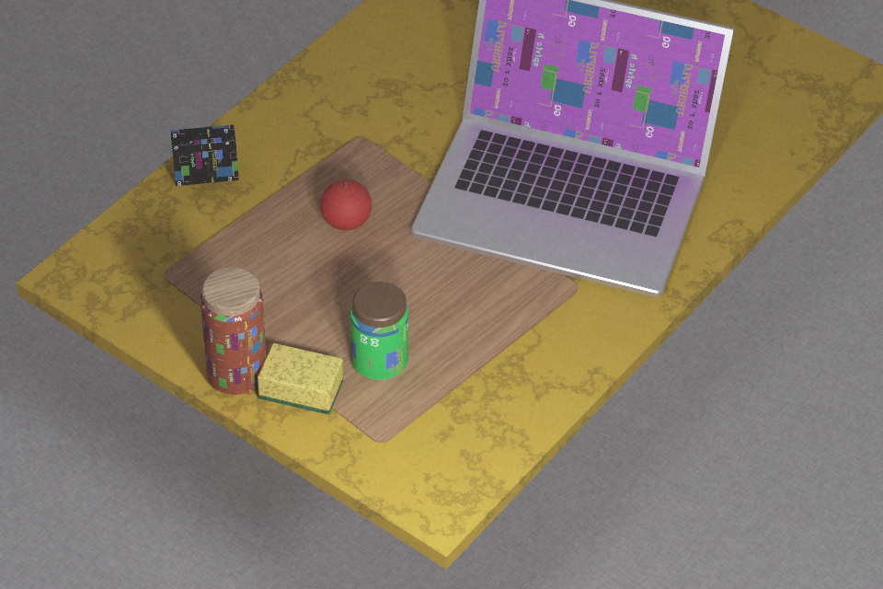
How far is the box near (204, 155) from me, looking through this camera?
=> 3.0 meters
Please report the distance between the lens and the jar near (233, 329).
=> 2.7 meters
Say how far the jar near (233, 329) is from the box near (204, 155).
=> 0.4 meters
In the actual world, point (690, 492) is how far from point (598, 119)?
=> 0.9 meters
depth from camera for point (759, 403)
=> 3.8 meters
